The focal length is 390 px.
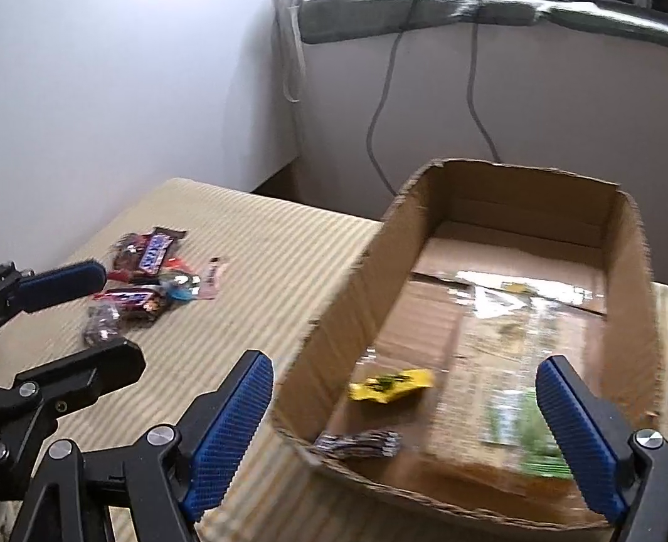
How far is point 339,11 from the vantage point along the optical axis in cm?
54.2

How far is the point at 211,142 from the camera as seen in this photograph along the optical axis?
24.05 inches

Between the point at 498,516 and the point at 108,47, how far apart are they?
1.989 ft

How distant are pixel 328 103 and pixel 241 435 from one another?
668 mm

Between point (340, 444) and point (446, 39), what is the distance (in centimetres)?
53.9

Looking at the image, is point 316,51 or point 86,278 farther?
point 316,51

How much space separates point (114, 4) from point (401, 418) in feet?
1.907

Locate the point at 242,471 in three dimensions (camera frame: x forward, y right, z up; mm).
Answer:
(207, -59, -120)

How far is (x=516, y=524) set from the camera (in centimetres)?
10.7

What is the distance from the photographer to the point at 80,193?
44.0cm

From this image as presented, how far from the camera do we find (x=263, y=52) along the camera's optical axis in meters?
0.627

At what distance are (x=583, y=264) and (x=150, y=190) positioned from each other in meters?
0.571

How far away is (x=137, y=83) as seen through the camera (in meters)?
0.456

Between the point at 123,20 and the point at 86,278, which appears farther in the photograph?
the point at 123,20

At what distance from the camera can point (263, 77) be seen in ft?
2.129

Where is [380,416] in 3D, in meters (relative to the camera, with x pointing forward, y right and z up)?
(0.214, 0.025, -0.085)

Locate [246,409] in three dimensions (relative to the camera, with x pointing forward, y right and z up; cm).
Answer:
(9.9, -2.5, -3.7)

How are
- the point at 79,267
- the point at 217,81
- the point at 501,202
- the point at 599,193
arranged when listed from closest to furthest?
the point at 79,267
the point at 599,193
the point at 501,202
the point at 217,81

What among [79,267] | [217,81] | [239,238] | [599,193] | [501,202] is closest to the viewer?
[79,267]

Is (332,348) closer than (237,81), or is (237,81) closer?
(332,348)

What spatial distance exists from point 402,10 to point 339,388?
1.778 ft

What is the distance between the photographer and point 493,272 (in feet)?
0.920

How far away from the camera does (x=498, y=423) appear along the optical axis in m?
0.162
